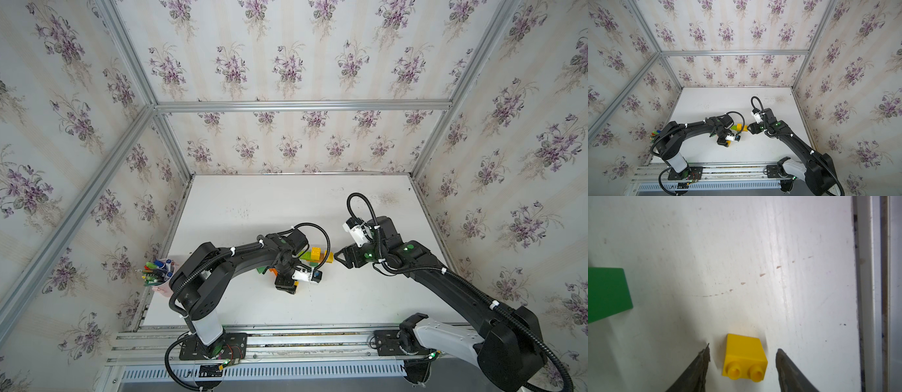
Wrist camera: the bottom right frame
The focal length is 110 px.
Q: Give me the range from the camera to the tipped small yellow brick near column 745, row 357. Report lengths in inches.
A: Approximately 3.1 in
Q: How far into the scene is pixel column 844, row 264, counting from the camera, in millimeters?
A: Approximately 103 mm
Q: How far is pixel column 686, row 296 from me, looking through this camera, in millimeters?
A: Approximately 97 mm
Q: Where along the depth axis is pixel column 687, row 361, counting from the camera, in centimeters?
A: Approximately 10.7 cm
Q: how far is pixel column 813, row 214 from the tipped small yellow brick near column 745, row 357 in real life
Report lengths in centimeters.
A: Approximately 12.2 cm
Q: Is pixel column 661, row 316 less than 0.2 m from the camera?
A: Yes
